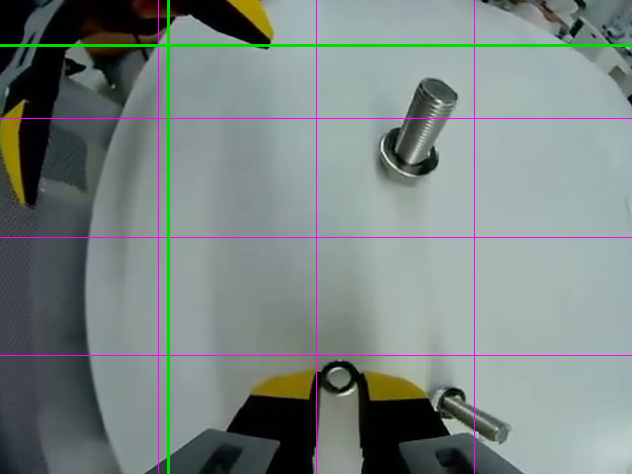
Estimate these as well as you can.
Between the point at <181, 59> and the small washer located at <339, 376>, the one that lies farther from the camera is the point at <181, 59>.
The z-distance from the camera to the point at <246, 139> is 167 mm.
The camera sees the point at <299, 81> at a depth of 183 mm.
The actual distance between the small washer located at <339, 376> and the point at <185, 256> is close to 110 mm.
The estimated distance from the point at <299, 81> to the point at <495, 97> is 178 mm.
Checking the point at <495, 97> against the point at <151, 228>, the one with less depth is the point at <151, 228>.
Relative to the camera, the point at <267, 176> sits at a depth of 157 mm.
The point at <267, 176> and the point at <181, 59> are 202 mm apart.
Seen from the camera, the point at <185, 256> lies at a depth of 144 mm.
